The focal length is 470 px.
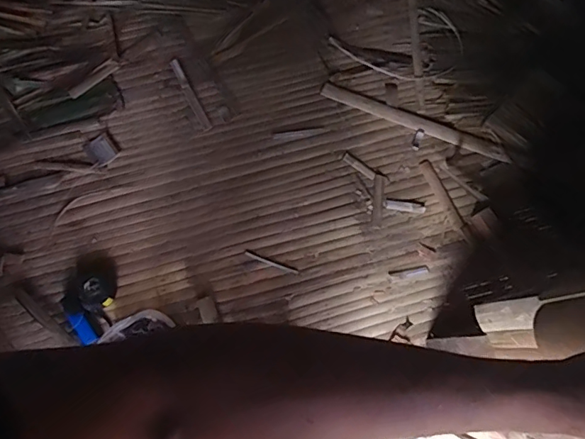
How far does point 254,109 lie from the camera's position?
48.25 inches

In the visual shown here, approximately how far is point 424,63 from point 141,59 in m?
0.77

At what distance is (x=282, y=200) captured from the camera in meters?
1.16

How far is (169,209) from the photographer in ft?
3.75

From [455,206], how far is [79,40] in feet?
3.54

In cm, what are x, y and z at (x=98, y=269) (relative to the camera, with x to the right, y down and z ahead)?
(-46.2, 11.9, 108.8)

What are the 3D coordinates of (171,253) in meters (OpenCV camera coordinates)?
(-0.294, 0.081, 1.113)

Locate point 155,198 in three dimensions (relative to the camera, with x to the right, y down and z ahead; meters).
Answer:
(-0.342, -0.052, 1.144)

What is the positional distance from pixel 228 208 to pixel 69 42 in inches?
25.06

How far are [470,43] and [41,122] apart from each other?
3.852 feet

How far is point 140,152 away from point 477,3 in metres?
1.03

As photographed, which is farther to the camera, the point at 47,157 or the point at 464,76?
the point at 464,76

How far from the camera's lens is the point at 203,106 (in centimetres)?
121.2

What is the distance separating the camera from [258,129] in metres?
1.21

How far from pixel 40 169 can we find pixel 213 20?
0.61 m

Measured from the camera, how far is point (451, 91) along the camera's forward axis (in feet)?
4.15

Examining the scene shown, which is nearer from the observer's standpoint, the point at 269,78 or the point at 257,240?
the point at 257,240

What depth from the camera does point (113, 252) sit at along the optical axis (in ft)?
3.64

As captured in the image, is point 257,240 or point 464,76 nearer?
point 257,240

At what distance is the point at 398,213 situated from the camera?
1165 mm

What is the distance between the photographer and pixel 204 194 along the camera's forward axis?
3.799 feet
